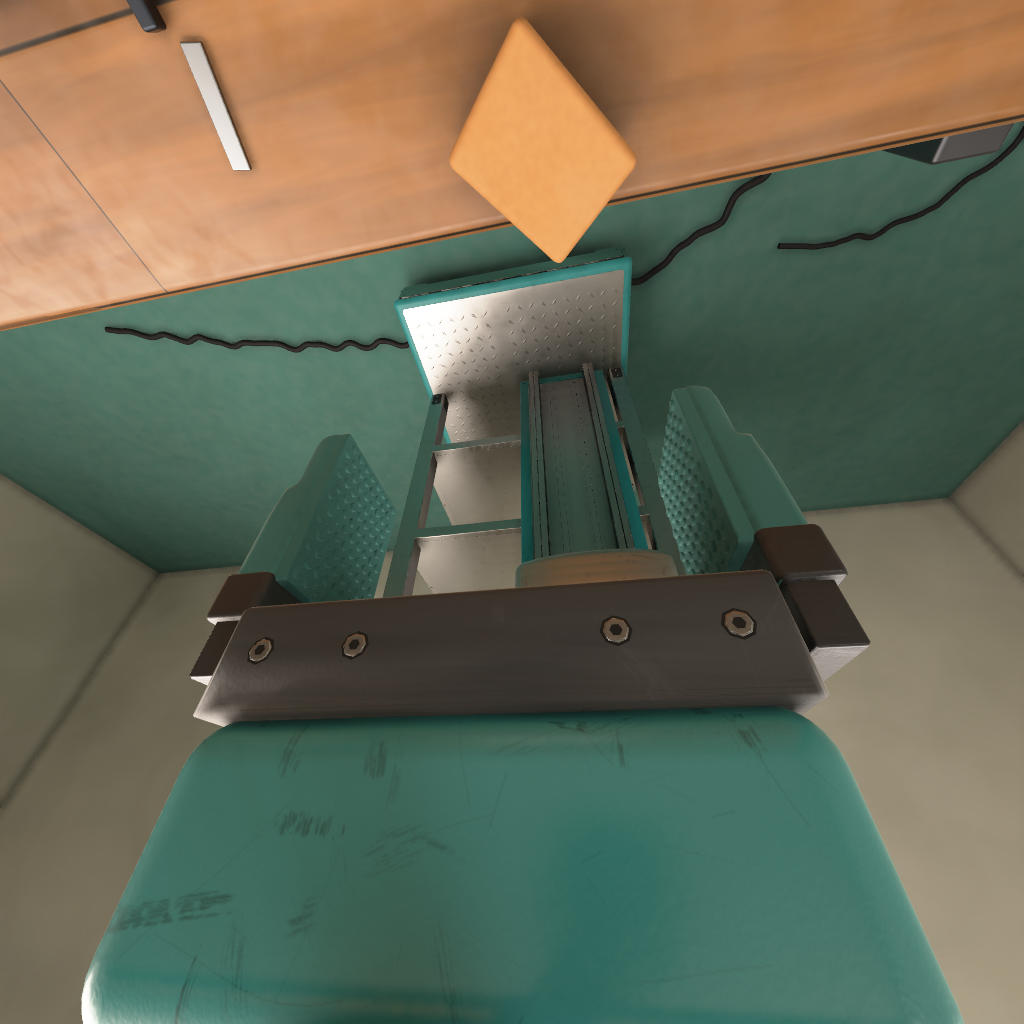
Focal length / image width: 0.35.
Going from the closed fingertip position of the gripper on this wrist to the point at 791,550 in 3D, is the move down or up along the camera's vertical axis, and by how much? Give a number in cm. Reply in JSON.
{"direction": "down", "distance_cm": 2.4}

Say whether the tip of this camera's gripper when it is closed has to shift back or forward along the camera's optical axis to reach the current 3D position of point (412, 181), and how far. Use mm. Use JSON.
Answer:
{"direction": "forward", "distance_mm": 162}

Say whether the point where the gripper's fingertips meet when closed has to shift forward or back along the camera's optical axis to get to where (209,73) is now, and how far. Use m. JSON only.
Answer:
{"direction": "forward", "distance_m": 0.119}

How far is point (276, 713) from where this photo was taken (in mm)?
62

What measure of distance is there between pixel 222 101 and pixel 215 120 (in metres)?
0.013

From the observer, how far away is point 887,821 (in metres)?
1.063

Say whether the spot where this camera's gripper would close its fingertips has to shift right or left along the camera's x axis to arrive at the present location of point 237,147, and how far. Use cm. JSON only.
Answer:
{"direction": "left", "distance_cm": 19.1}

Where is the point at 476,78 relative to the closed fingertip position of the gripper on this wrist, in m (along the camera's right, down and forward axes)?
(-0.023, -0.258, 0.122)

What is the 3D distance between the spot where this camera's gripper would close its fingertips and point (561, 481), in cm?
69.4

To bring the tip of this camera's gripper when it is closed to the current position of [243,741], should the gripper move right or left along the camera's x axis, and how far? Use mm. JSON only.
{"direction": "left", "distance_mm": 41}

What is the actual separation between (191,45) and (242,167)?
0.057 m

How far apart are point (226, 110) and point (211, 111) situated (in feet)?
0.033

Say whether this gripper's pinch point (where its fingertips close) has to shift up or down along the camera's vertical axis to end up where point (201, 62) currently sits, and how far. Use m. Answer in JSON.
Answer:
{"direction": "up", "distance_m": 0.261}

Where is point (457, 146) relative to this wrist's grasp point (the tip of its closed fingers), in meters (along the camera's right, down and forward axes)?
(-0.031, -0.191, 0.096)

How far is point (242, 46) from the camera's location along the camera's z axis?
9.59 inches

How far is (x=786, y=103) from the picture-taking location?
26.0 centimetres

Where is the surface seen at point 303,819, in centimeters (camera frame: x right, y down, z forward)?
(-2.7, 4.0, 5.2)

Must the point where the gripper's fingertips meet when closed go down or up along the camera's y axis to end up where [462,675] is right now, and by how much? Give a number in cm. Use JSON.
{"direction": "down", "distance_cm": 4.2}

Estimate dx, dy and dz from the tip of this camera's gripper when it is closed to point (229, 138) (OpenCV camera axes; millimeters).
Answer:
(-194, -238, 142)

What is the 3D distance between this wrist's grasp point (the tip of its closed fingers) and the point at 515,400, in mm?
1054
